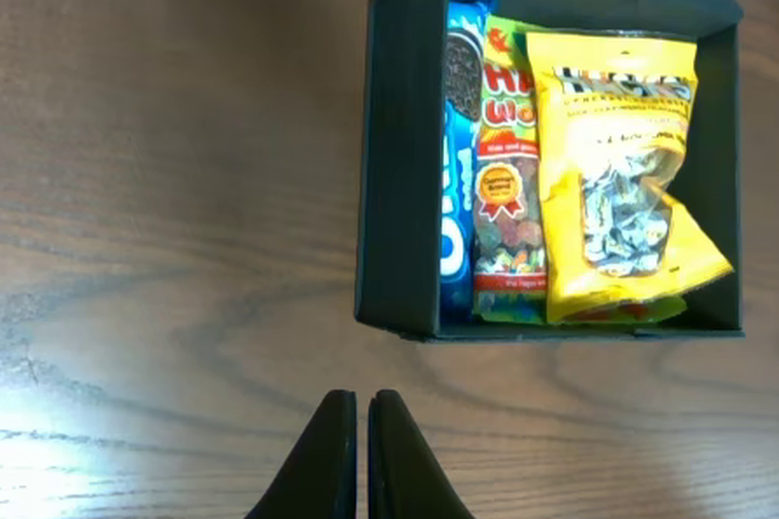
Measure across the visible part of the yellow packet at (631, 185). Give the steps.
Physical span ≈ 15.1 cm
Endpoints: (620, 36), (640, 301)
Apparent span = √((640 − 620)² + (301 − 36)²) = 266 px
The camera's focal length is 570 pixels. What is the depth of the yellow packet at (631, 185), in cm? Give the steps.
Depth = focal length × physical span ÷ apparent span = 570 × 15.1 ÷ 266 = 32.4 cm
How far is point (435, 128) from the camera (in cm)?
24.7
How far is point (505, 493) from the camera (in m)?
0.337
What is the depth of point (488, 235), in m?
0.306
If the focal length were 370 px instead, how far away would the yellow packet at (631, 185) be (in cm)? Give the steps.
Depth = focal length × physical span ÷ apparent span = 370 × 15.1 ÷ 266 = 21.0 cm
